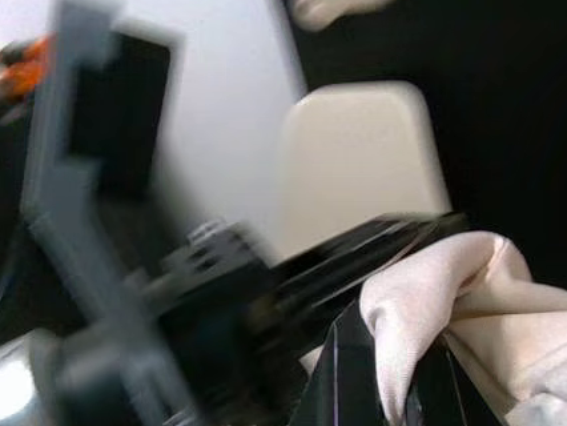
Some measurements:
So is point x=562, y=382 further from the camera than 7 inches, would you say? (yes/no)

no

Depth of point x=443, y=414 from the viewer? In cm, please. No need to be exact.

Somewhere near 7 centimeters.

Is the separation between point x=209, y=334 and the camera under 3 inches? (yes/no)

no

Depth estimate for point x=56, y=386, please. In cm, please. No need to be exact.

Roughly 14 centimeters from the viewpoint.

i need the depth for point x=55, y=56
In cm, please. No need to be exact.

Around 11 centimeters.

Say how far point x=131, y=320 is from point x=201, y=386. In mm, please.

Around 25 millimeters.

